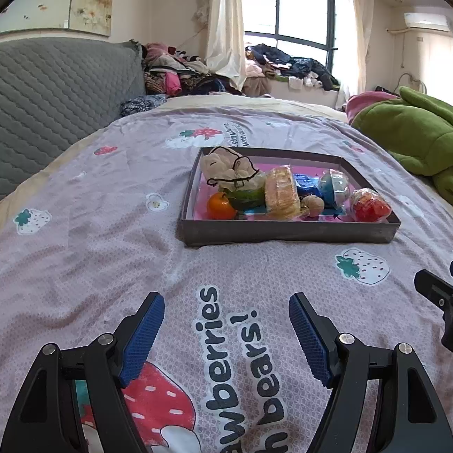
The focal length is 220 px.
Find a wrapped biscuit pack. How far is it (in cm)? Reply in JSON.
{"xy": [281, 193], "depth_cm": 24.3}
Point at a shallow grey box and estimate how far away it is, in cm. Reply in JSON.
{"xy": [288, 232], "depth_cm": 23.8}
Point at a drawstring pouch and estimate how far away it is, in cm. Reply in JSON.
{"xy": [229, 167], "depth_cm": 26.3}
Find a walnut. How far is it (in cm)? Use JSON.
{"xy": [313, 206], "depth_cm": 26.6}
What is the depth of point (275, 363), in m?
0.140
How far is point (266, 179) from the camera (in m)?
0.269
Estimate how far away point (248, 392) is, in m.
0.121
